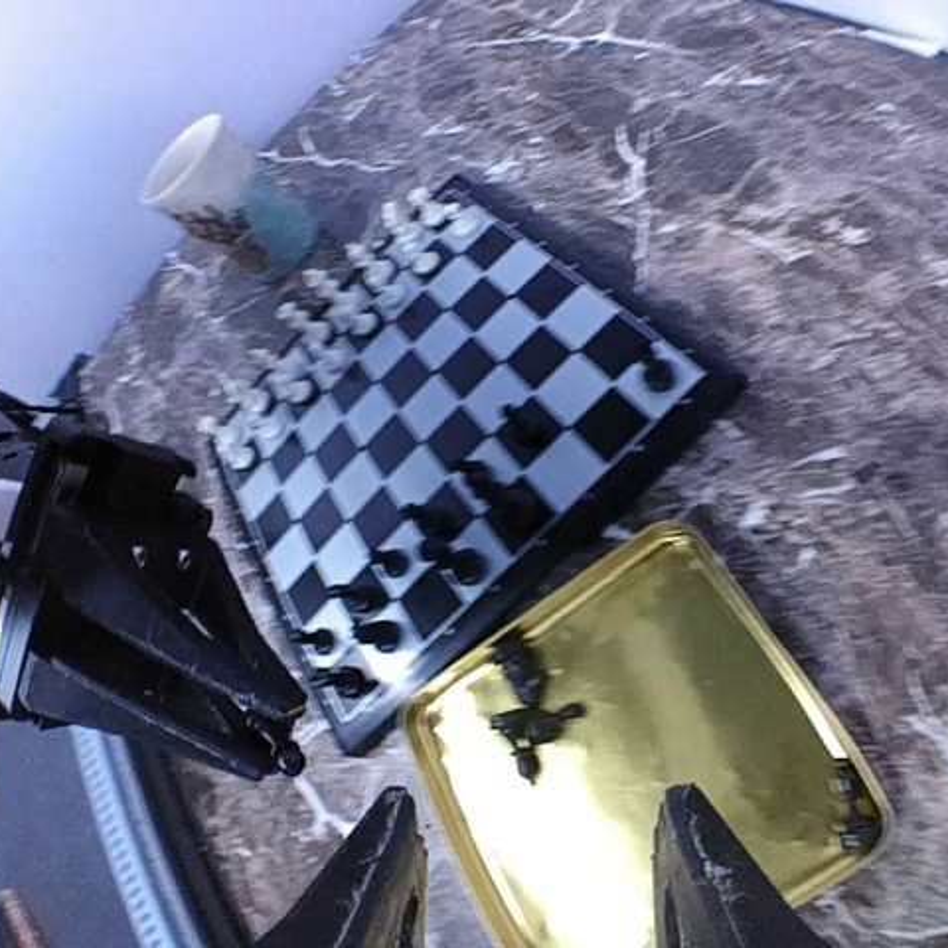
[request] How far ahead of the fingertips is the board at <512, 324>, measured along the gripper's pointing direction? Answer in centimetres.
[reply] Approx. 31.7 cm.
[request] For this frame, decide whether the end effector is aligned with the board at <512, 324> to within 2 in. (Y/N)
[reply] Y
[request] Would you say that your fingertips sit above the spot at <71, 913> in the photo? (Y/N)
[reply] Y.
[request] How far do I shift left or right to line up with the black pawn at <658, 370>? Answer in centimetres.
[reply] Looks like 5.8 cm to the right.
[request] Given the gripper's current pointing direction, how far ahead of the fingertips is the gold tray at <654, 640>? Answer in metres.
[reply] Looks like 0.171 m.
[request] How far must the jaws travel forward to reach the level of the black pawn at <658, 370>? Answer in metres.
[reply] About 0.254 m.
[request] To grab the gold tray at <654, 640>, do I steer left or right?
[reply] Hmm, right.
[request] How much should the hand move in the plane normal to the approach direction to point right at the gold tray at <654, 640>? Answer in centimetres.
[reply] You'd move 5.1 cm to the right and 10.5 cm down.
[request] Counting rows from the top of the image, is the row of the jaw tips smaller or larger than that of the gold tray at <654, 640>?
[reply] The row number is larger for the jaw tips.
